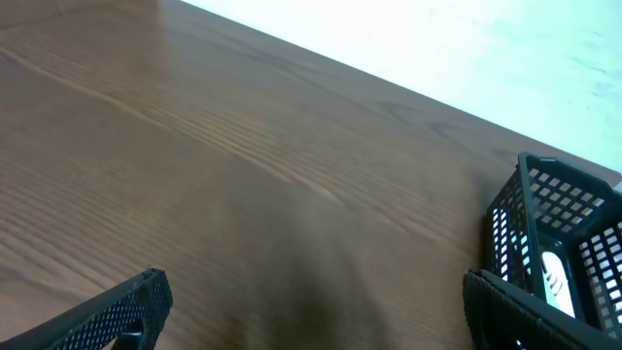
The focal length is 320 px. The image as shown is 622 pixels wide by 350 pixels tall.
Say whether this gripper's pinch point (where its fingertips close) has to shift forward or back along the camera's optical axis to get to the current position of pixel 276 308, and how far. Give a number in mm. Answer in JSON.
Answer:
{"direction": "forward", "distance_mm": 156}

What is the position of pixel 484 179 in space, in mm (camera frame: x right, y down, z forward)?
(242, 6, 445)

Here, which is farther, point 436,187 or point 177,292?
point 436,187

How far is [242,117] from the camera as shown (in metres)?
0.41

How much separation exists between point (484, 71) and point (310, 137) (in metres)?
0.33

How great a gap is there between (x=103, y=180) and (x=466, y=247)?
0.38 m

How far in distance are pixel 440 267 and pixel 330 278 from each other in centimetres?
11.9

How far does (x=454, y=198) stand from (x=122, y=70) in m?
0.47

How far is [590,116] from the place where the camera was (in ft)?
1.68

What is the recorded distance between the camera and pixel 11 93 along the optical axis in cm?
34.3

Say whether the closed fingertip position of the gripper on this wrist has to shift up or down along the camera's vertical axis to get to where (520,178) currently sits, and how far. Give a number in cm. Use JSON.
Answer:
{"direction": "up", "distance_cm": 3.1}

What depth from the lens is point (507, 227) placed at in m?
0.31

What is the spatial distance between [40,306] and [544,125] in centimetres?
69.8

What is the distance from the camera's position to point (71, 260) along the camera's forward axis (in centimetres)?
23.9

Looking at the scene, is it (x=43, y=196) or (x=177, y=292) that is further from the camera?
(x=43, y=196)

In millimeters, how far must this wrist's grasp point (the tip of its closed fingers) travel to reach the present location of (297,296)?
180

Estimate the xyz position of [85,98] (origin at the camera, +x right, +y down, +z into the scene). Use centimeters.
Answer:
(-26.8, -9.0, 36.6)

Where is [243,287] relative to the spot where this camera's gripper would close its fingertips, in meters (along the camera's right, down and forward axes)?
(-0.056, 0.058, 0.162)

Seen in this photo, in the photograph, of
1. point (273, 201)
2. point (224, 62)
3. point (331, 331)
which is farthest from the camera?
point (224, 62)

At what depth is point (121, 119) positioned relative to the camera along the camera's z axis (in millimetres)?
358

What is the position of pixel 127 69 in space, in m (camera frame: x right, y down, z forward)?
(-0.253, -0.144, 0.425)

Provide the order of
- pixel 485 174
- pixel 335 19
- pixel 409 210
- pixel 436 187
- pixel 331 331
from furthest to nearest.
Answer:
pixel 335 19
pixel 485 174
pixel 436 187
pixel 409 210
pixel 331 331

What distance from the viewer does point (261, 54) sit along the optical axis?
547 millimetres

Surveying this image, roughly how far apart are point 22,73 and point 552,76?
0.73 meters

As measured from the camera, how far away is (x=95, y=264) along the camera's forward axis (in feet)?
0.79

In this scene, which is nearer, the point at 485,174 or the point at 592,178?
the point at 592,178

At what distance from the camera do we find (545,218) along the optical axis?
14.60 inches
